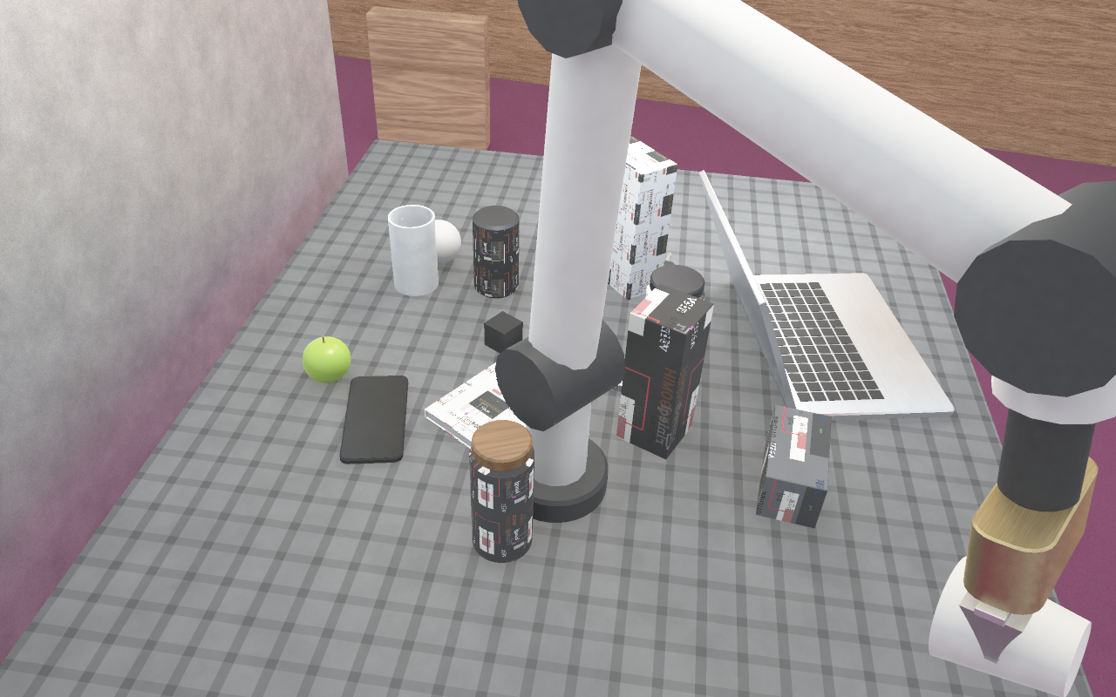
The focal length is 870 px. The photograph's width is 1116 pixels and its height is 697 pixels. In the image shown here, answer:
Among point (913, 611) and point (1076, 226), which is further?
point (913, 611)

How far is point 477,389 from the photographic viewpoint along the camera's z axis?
3.603ft

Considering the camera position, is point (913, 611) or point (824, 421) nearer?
point (913, 611)

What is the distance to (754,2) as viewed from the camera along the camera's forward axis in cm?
318.4

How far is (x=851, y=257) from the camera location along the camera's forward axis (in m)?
1.404

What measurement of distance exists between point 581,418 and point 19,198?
592 mm

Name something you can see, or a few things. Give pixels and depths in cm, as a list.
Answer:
- jar (501,490): 83.2 cm
- cup (1026,656): 57.7 cm

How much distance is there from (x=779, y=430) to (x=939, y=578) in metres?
0.223

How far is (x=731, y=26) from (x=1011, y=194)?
199mm

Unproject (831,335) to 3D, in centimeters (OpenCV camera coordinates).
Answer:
(38.2, -1.8, 121.7)

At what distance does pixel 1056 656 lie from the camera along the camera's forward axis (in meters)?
0.568

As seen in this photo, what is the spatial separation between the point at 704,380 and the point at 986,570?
629mm

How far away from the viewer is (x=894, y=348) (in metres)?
1.201

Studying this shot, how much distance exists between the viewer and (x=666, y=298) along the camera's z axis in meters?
0.966

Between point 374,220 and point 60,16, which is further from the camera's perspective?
point 374,220

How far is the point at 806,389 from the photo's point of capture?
3.685 ft

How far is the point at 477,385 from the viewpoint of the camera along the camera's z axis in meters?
1.103

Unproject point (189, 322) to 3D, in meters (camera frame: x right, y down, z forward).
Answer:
(-0.505, -0.035, 1.194)
